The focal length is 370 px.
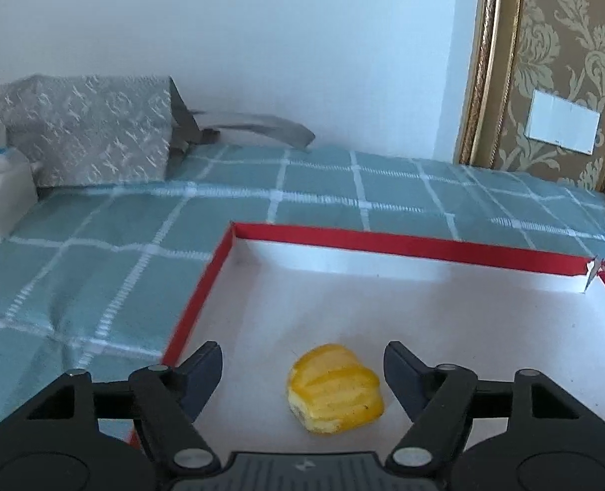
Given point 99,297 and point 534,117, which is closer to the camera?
point 99,297

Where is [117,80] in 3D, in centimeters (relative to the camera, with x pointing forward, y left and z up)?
(33.6, 19.7, 17.8)

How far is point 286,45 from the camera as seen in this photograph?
585 millimetres

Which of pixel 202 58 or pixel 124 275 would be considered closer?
pixel 124 275

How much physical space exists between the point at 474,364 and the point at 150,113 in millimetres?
378

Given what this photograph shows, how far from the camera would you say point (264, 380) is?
190 millimetres

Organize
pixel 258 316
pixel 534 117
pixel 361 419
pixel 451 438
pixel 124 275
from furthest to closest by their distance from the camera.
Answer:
1. pixel 534 117
2. pixel 124 275
3. pixel 258 316
4. pixel 361 419
5. pixel 451 438

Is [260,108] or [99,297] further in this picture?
[260,108]

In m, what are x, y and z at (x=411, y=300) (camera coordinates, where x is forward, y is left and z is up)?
(0.252, -0.077, -0.038)

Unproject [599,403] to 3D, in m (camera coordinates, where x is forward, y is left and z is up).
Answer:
(0.170, -0.196, -0.101)

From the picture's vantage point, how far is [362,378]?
16.6 cm

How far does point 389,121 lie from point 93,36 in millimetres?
598

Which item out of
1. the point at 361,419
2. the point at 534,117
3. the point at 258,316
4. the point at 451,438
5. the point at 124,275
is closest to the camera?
the point at 451,438

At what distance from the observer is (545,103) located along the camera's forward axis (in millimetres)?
521

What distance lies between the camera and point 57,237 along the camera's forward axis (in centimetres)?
29.5

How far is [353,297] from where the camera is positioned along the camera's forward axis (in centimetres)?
25.2

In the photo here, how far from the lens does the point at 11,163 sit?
0.290m

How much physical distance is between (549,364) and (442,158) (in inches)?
19.98

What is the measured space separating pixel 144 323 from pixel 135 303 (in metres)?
0.021

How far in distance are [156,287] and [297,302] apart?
10.1 centimetres

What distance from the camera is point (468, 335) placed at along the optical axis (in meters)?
0.224

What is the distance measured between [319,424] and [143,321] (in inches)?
5.19

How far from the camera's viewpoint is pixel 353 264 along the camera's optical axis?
0.896ft
